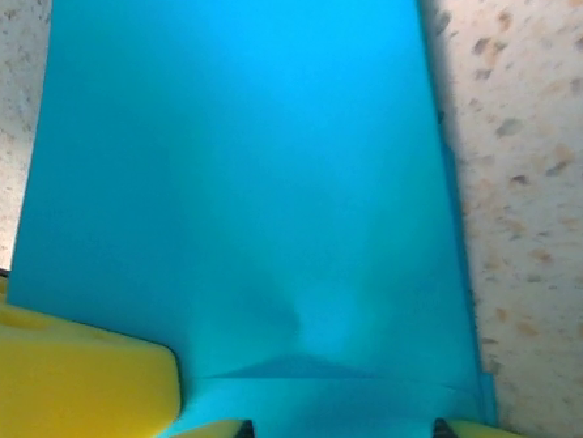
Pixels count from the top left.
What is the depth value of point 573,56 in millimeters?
70
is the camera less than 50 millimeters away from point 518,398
No
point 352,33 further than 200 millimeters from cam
No
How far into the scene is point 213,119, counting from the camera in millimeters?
115
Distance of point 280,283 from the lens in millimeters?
106
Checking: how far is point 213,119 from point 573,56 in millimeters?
72
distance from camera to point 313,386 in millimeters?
102
